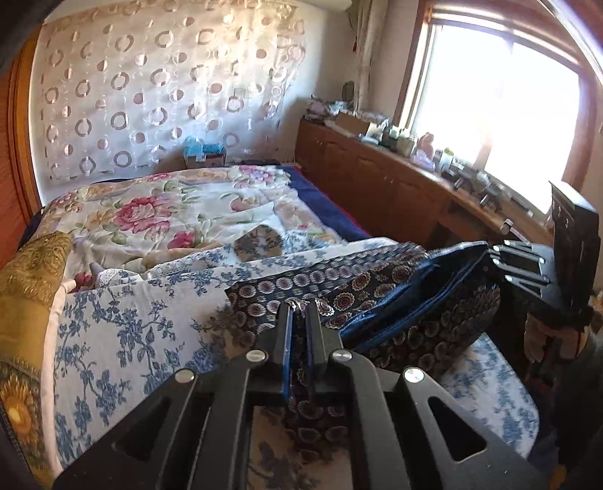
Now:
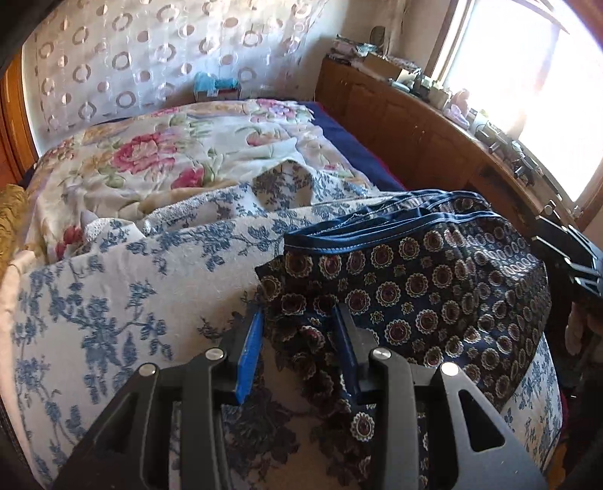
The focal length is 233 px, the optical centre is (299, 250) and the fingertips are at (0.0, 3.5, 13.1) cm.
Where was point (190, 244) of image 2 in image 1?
[188, 281]
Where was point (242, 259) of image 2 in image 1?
[217, 290]
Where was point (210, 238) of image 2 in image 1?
[199, 278]
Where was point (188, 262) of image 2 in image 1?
[186, 291]
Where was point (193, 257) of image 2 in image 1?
[190, 288]
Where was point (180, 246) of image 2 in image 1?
[182, 282]
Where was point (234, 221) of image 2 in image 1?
[214, 269]
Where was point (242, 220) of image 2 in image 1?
[220, 268]
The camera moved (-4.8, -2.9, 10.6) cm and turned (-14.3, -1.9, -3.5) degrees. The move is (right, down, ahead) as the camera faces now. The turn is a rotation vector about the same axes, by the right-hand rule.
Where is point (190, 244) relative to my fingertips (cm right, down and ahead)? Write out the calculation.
Match in image 1: (188, 281)
Lens distortion: too large to triangulate
Estimated depth ≈ 14.4 cm
Right of the camera ≈ -7.3 cm
Down from the camera ≈ -0.4 cm
Offset = (right, down, depth) - fingertips = (-7.3, -0.4, 14.4) - (0.0, 3.5, 13.1) = (-7.3, -3.9, 1.3) cm
Between the fingers? no
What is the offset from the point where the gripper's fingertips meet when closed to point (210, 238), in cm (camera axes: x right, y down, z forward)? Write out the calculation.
Match in image 1: (199, 278)
Lens distortion: too large to triangulate
Estimated depth ≈ 15.0 cm
Right of the camera ≈ -6.0 cm
Down from the camera ≈ -0.8 cm
Offset = (right, down, depth) - fingertips = (-6.0, -0.8, 15.0) - (0.0, 3.5, 13.1) = (-6.0, -4.3, 1.9) cm
Between the fingers? no
